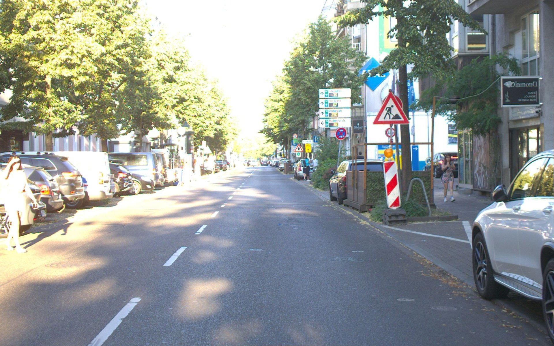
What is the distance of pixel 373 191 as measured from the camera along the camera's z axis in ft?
87.6

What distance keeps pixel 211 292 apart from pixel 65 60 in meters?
22.7

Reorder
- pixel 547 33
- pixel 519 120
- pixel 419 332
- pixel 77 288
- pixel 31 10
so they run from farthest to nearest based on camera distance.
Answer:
pixel 31 10
pixel 519 120
pixel 547 33
pixel 77 288
pixel 419 332

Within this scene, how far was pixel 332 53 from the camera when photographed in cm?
5917

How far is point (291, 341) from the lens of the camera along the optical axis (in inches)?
324

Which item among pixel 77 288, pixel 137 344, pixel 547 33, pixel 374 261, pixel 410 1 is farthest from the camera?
pixel 547 33

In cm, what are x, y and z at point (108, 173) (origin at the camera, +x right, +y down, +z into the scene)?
(-548, 14, 3242)

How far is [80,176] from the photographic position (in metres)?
29.6

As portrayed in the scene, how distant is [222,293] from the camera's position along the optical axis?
36.4ft

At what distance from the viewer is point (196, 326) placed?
890 centimetres

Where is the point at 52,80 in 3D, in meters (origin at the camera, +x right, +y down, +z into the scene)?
(-8.03, -3.20, 35.71)

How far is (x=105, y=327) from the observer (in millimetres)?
8847

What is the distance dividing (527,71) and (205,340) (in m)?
21.8

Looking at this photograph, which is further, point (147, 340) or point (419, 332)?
point (419, 332)

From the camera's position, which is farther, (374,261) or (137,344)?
(374,261)

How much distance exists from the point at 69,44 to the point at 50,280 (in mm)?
20695

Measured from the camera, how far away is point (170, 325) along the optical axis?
8944 millimetres

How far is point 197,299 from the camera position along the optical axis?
10537mm

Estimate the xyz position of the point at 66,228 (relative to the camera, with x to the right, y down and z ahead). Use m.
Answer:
(-4.84, 1.36, 22.90)

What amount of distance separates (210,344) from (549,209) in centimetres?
309

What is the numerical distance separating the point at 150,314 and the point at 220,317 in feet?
2.33

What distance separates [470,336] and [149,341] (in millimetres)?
2796
